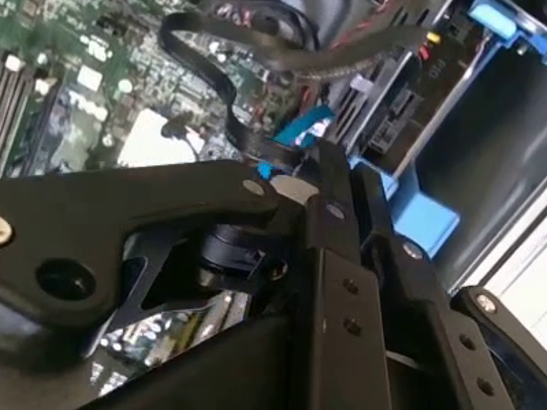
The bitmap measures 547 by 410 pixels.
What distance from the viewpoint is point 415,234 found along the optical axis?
0.724ft

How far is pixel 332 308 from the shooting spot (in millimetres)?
86

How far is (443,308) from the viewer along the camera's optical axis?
101 millimetres

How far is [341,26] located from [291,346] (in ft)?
0.908

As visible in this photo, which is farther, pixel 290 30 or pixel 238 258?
pixel 290 30

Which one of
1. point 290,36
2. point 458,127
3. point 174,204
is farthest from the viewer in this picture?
point 290,36

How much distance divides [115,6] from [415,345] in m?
0.303

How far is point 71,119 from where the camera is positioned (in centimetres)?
37.1

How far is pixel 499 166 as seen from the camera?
242mm

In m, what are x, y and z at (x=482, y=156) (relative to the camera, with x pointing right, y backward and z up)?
(0.105, -0.265, 0.025)

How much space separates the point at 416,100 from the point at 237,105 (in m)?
0.168

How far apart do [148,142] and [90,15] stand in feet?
0.276

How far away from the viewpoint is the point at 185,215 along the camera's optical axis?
0.317ft

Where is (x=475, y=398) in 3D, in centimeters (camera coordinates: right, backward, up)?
(3.0, -7.9, -2.9)

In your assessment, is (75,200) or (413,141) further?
(413,141)

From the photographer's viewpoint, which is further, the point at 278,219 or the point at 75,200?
the point at 278,219

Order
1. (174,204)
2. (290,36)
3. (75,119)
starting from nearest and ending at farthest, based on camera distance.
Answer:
1. (174,204)
2. (290,36)
3. (75,119)

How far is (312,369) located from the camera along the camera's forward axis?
73mm

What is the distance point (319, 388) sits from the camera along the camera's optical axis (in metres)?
0.070

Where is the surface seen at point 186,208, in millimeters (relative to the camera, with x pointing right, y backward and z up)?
(-15, -97, -1)

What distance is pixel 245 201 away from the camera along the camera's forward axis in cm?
10.7
